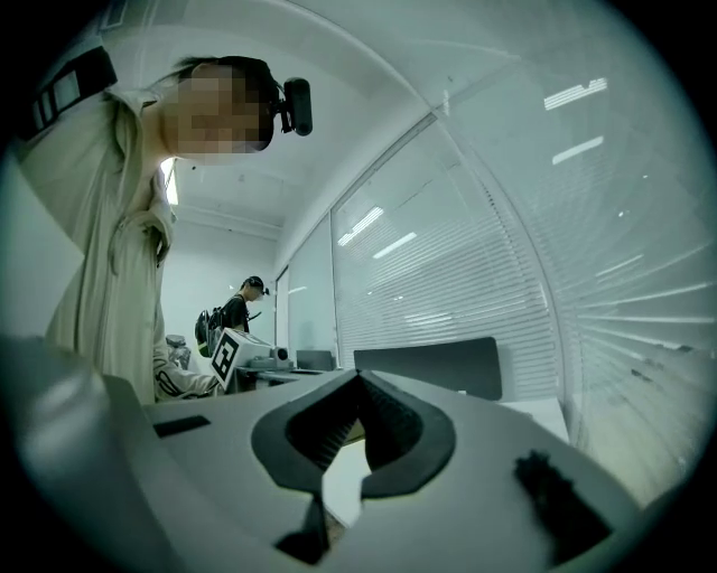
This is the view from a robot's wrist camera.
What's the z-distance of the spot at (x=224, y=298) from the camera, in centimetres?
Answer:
242.5 cm
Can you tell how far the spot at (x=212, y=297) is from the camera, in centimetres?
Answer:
231.2 cm
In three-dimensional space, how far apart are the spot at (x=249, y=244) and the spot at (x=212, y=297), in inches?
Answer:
47.3 in
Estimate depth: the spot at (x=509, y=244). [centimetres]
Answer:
53.0 cm
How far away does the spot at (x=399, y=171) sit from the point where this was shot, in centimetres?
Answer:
101.7 cm
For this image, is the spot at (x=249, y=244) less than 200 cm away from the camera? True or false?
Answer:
False
